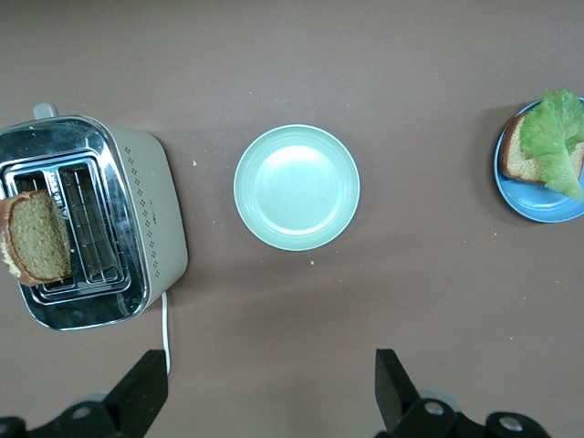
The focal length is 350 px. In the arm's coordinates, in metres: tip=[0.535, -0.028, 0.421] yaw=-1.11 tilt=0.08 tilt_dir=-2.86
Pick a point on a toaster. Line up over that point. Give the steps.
Toaster: at (104, 172)
Where the gripper would land: (292, 218)
Error right in the image ≈ -0.206 m
Error up in the image ≈ 0.083 m
Image right, in the arm's axes = (cos(yaw), sin(yaw)) = (cos(-1.11), sin(-1.11)) = (0.445, -0.896)
Image up, in the arm's axes = (-sin(yaw), cos(yaw)) = (0.896, 0.445)
Move = error right · image right + error up · image up = -0.206 · (0.445, -0.896) + 0.083 · (0.896, 0.445) = (-0.017, 0.222) m
Target = tip + move = (0.535, -0.028) + (-0.017, 0.222) = (0.518, 0.194) m
Length of the move = √((-0.017)² + 0.222²) = 0.223 m
Lined up before moving (within 0.02 m)? 0.223 ≥ 0.02, so no
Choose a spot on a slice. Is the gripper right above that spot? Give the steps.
Slice: at (35, 246)
Where the gripper would land: (292, 218)
Error right in the image ≈ -0.280 m
Error up in the image ≈ 0.004 m
Image right, in the arm's axes = (cos(yaw), sin(yaw)) = (cos(-1.11), sin(-1.11)) = (0.445, -0.896)
Image up, in the arm's axes = (-sin(yaw), cos(yaw)) = (0.896, 0.445)
Move = error right · image right + error up · image up = -0.280 · (0.445, -0.896) + 0.004 · (0.896, 0.445) = (-0.121, 0.253) m
Target = tip + move = (0.535, -0.028) + (-0.121, 0.253) = (0.414, 0.225) m
Length of the move = √((-0.121)² + 0.253²) = 0.280 m
Lined up (within 0.02 m)? 0.280 ≥ 0.02, so no
